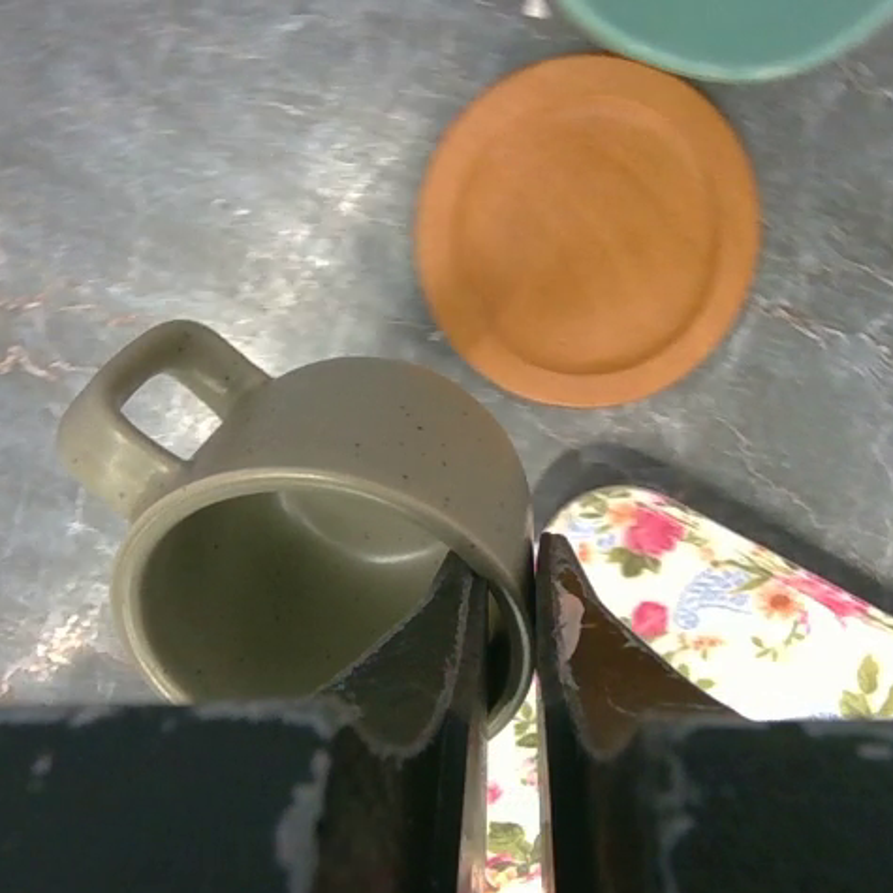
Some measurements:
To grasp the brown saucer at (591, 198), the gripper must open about 88 mm.
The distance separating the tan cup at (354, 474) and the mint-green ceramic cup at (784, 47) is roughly 110 mm.
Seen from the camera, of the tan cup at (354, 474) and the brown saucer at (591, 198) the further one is the brown saucer.
